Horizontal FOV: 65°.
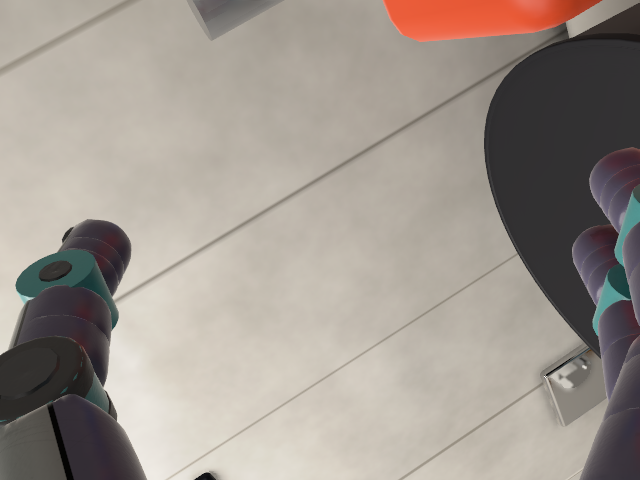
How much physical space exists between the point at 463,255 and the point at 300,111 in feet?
1.19

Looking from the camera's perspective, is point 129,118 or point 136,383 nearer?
point 129,118

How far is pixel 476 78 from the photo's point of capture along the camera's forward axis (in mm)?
727

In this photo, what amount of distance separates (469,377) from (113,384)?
1.990ft

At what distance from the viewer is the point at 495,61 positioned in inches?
28.63

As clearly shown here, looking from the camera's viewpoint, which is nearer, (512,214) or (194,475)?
(512,214)

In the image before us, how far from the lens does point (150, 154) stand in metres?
0.63

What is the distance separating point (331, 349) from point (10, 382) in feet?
2.46

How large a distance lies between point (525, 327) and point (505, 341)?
4.6 cm

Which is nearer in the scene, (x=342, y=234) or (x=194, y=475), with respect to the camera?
(x=342, y=234)

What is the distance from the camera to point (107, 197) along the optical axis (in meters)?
0.63

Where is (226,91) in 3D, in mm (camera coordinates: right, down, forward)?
(-119, -188, 632)

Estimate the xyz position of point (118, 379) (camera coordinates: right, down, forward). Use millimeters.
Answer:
(-289, 200, 714)

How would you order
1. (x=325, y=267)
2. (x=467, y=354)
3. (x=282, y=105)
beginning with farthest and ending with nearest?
(x=467, y=354), (x=325, y=267), (x=282, y=105)

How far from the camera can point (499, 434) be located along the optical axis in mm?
989

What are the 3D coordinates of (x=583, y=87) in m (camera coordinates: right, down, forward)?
(0.215, -0.125, 0.407)

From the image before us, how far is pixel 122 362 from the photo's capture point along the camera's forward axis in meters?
0.71

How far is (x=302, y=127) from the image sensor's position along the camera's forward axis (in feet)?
2.21

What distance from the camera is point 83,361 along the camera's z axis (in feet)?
0.26

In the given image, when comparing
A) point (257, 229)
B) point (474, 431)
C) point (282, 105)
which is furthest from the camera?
point (474, 431)

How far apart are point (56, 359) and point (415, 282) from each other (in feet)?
2.50

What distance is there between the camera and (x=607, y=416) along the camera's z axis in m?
0.06

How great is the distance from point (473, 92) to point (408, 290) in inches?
12.61
